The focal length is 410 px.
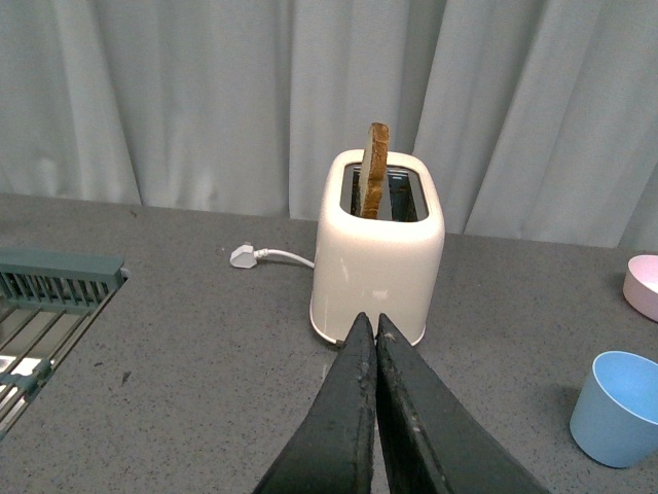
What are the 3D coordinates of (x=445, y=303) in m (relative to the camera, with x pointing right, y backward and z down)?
(0.158, -0.554, 0.068)

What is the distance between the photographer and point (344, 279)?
409 mm

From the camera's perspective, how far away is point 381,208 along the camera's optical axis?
0.416 meters

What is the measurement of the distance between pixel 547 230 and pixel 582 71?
0.829ft

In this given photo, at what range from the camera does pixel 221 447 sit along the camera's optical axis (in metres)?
0.368

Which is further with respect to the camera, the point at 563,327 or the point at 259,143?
the point at 259,143

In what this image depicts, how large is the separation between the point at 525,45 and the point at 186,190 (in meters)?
0.577

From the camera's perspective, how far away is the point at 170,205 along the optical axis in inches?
29.39

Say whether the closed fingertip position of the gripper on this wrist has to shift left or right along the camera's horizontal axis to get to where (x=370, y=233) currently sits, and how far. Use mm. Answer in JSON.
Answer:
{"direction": "right", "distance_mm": 30}

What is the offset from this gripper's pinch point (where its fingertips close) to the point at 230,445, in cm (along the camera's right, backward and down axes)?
(-9.8, -26.8, 15.3)

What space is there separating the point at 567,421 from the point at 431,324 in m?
0.174

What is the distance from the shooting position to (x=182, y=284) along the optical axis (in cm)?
55.7

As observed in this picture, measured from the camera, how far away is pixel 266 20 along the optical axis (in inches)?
22.27

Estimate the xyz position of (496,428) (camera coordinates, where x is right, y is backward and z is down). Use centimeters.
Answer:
(16.5, -40.2, 17.3)

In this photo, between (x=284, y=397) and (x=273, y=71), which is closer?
(x=284, y=397)

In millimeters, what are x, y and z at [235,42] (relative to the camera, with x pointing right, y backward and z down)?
(-131, -575, -297)

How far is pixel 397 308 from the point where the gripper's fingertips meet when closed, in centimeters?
32.9

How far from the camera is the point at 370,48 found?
1.837 feet

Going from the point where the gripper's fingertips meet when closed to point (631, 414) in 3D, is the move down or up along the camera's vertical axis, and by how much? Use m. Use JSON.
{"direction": "down", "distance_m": 0.109}

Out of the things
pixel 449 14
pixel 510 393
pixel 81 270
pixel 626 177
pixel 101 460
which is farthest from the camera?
pixel 626 177

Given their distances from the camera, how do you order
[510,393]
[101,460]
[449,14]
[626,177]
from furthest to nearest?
[626,177], [449,14], [510,393], [101,460]

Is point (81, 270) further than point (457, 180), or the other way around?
point (457, 180)

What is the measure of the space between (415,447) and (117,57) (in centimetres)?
71.6

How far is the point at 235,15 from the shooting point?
0.558m

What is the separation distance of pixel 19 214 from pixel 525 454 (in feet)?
2.690

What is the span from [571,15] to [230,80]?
461 millimetres

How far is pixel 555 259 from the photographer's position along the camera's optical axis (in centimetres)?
66.2
